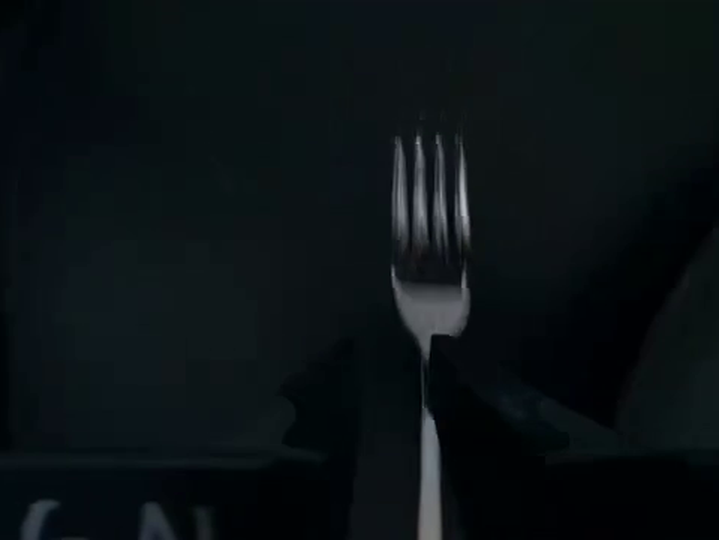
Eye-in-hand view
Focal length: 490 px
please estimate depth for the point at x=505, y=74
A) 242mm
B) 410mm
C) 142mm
C
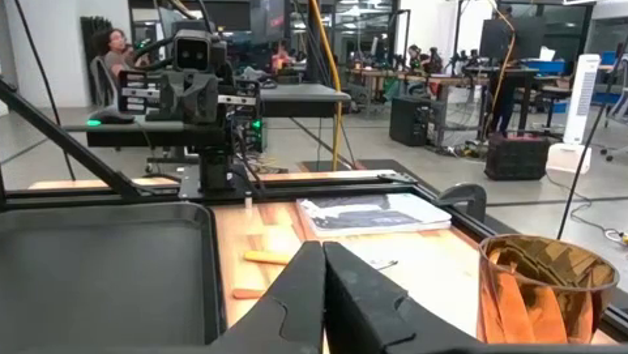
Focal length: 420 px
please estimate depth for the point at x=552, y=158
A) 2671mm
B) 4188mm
B
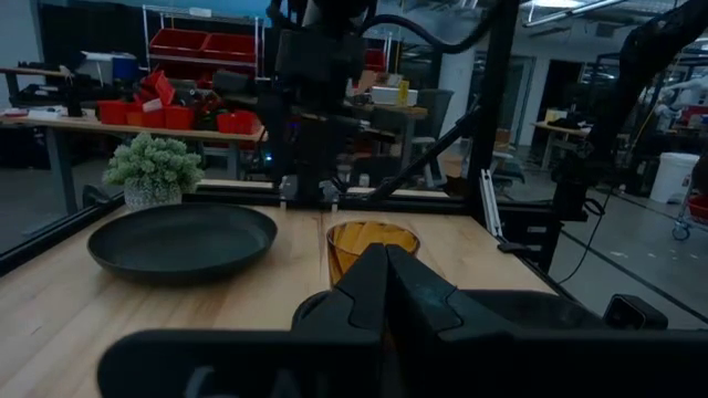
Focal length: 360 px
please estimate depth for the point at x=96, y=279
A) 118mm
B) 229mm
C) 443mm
C
